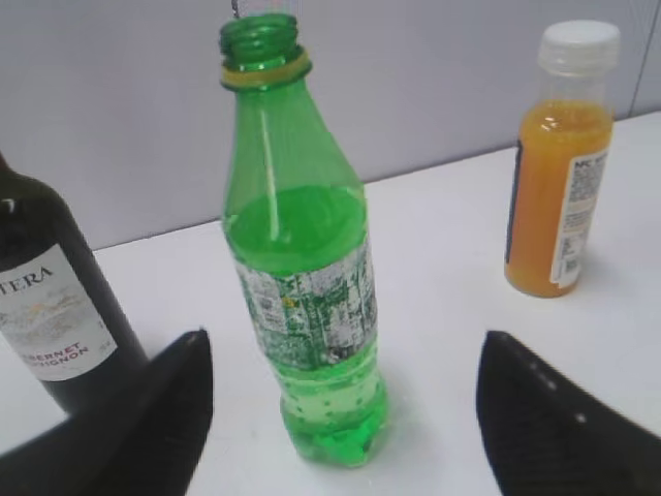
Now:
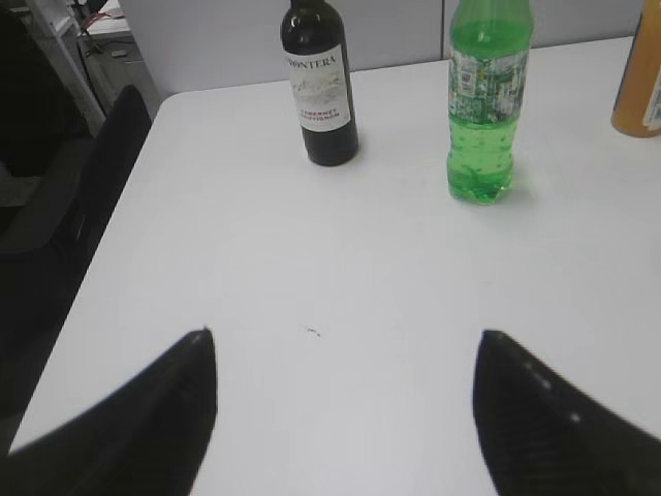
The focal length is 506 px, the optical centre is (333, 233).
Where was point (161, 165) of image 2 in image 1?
out of view
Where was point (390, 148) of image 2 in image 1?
hidden
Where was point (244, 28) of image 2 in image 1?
out of view
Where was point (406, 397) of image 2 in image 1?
out of view
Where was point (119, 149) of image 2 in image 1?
out of view
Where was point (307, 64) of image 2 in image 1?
out of view
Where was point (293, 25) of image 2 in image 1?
out of view
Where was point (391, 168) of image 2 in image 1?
hidden
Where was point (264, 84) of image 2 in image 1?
out of view
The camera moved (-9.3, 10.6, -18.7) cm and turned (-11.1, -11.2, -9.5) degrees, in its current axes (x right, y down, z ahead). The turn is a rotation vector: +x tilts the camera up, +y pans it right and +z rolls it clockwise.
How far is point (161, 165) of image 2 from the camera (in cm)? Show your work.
Match in image 1: out of view, so can't triangulate
Depth by eye ~ 59.4 cm
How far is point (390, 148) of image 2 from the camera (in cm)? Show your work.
Match in image 1: hidden, so can't triangulate
Depth by eye ~ 56.5 cm
